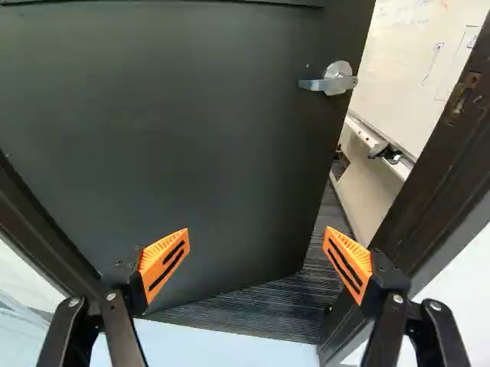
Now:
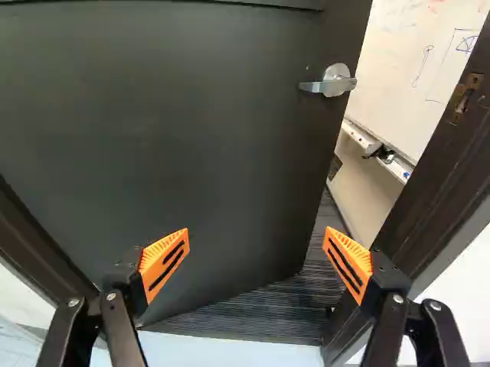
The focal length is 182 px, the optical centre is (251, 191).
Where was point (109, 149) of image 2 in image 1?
[112, 144]
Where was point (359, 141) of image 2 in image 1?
[366, 140]
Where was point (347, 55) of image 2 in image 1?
[350, 53]
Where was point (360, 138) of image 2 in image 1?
[367, 138]
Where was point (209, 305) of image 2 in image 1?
[209, 298]
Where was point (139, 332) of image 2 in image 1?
[142, 321]
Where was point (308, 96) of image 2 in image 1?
[308, 95]
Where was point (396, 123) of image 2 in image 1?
[404, 122]
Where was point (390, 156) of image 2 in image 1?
[396, 156]
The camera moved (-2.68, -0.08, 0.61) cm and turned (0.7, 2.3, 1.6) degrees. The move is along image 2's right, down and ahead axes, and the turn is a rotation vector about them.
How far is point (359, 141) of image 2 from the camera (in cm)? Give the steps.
In image 1: (366, 140)
Lens distortion: small
Corrected for the turn = (366, 140) rotated by (-0.7, -2.3, -1.6) degrees = (354, 141)
Parallax in x = 354 - 359 = -5 px, too small to triangulate
Depth by eye ≈ 106.5 cm
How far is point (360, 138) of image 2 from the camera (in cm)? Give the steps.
In image 1: (367, 138)
Lens distortion: small
Corrected for the turn = (367, 138) rotated by (-0.7, -2.3, -1.6) degrees = (355, 139)
Parallax in x = 355 - 360 = -5 px, too small to triangulate
Depth by eye ≈ 107.6 cm
